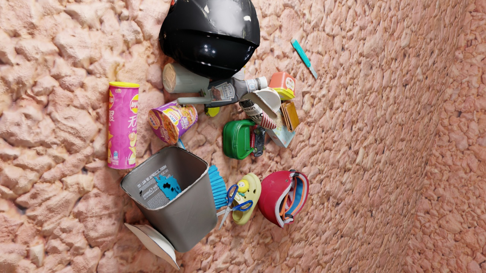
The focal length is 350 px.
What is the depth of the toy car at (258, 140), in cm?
122.7
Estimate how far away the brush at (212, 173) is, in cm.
109.2
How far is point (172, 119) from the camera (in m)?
0.90
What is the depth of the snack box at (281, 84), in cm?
123.3
